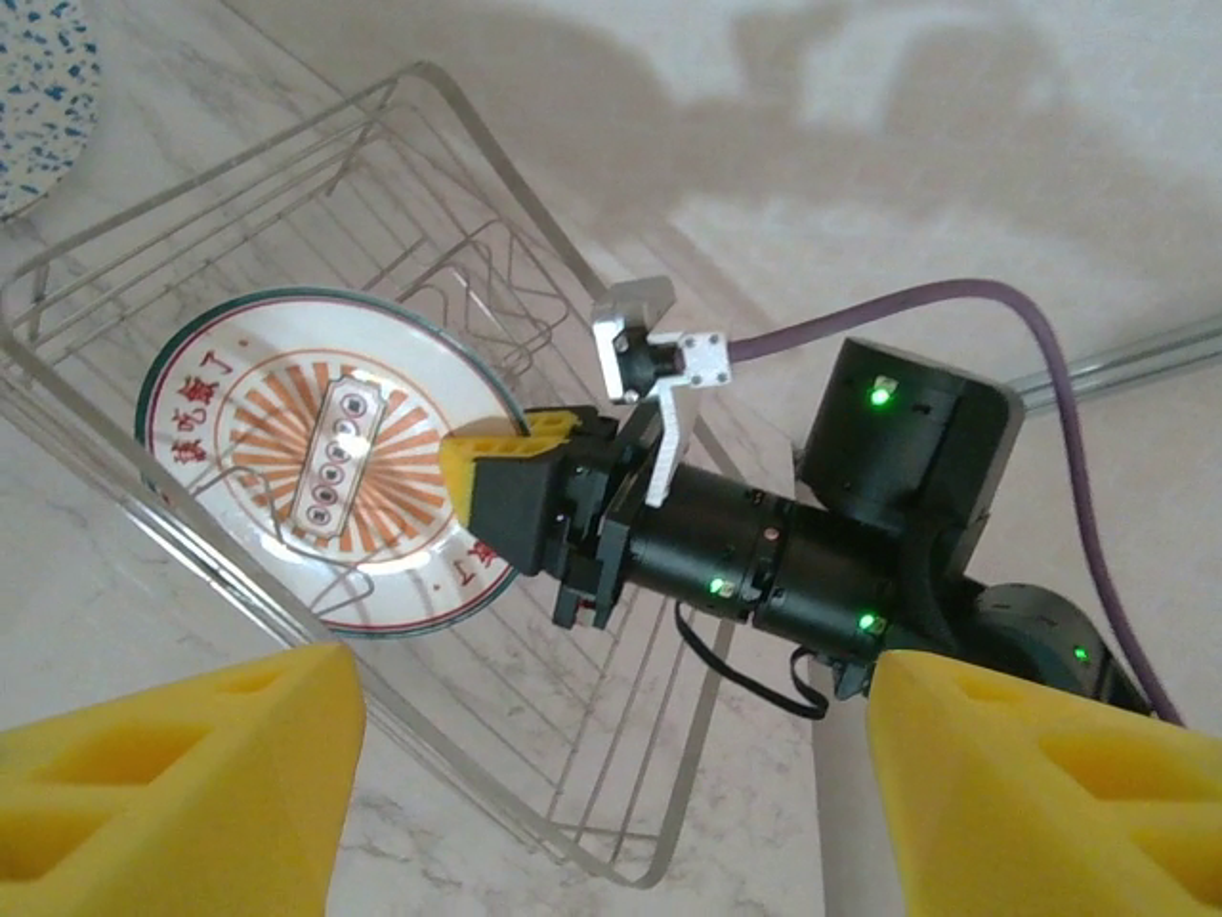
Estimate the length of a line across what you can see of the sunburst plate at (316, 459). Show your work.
Real size: about 17.0 cm
Edge pixels: (216, 308), (498, 590)
Size in pixels = sqrt((498 - 216)^2 + (590 - 308)^2) = 399 px
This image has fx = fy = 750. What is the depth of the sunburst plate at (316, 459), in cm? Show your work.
Depth = focal length * real size / size in pixels = 750 * 17.0 / 399 = 32.0 cm
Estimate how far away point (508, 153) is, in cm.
57.3
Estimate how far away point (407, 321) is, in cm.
29.8
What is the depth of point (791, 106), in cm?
52.0
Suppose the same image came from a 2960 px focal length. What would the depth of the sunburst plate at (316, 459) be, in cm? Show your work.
Depth = focal length * real size / size in pixels = 2960 * 17.0 / 399 = 126.1 cm
